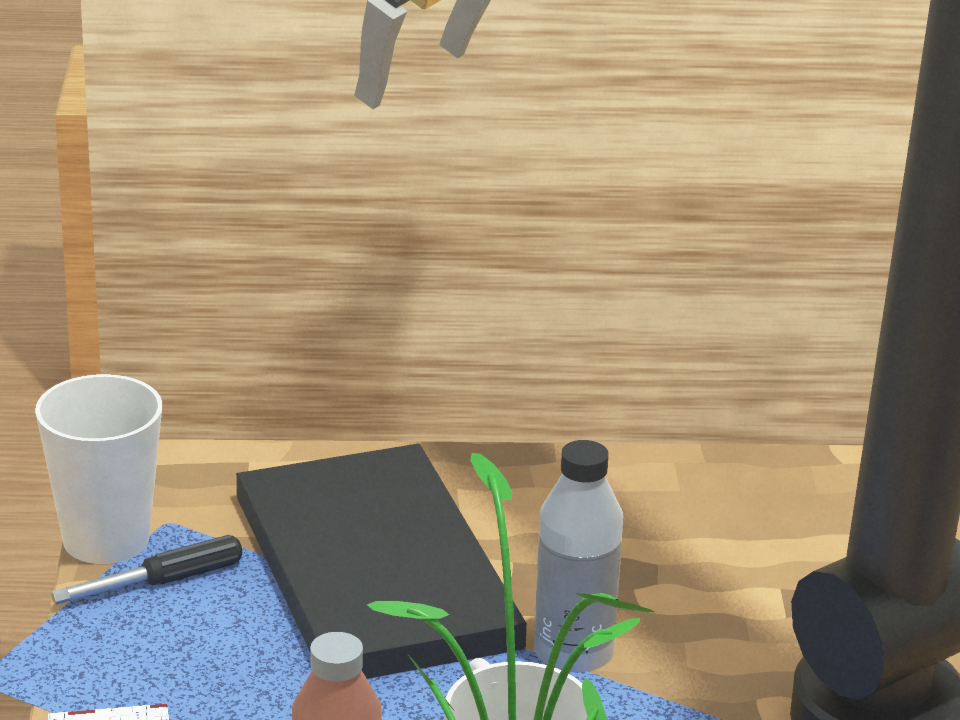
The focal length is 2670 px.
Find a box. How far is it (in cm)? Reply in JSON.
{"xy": [377, 552], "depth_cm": 183.1}
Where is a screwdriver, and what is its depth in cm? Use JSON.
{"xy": [162, 568], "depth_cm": 181.9}
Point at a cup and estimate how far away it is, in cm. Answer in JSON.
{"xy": [101, 463], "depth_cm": 179.4}
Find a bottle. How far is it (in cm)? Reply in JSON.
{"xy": [578, 556], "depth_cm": 171.1}
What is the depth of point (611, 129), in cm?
211.2
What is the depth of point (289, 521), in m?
1.860
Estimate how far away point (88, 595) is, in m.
1.804
